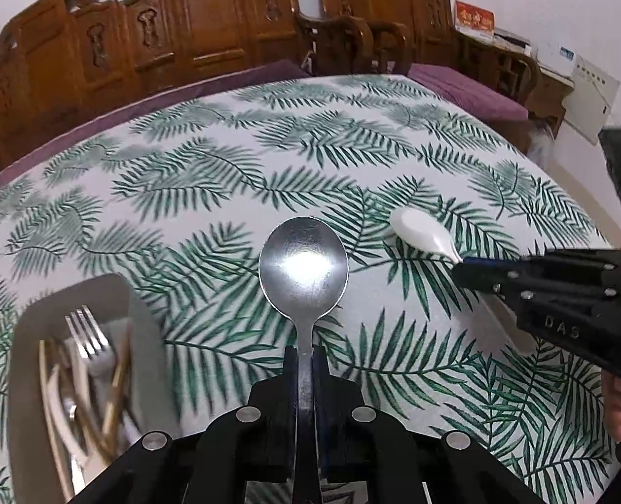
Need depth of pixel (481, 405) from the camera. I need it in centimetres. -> ~16.7 cm.
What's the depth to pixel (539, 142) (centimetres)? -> ~124.6 cm.
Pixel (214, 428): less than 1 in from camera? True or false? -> False.
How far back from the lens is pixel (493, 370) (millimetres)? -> ~184 mm.
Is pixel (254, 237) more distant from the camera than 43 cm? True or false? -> False.
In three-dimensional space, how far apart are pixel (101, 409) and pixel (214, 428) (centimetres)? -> ~16.5 cm.
